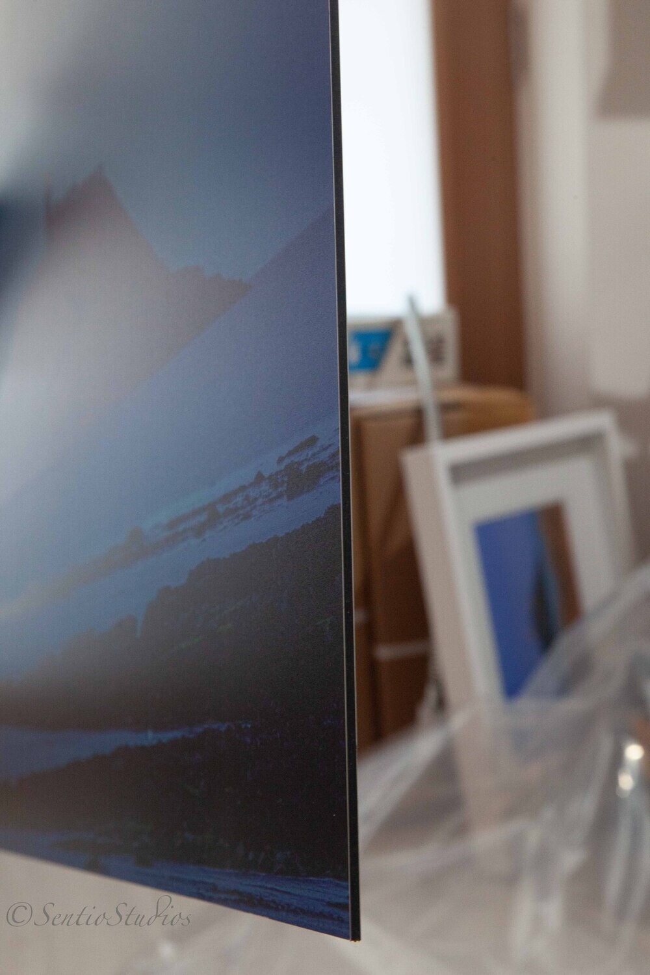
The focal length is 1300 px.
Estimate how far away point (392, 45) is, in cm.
174.1
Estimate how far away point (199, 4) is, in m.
0.588
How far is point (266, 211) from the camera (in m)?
0.572
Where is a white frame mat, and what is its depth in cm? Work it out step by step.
Location: (502, 493)
Edge pixels: (437, 668), (593, 411)
Size in pixels = sqrt((593 - 437)^2 + (668 - 411)^2) = 301 px
Physical size: about 34.0 cm
Distance = focal length * physical size / size in pixels = 1300 * 34.0 / 301 = 146.8 cm
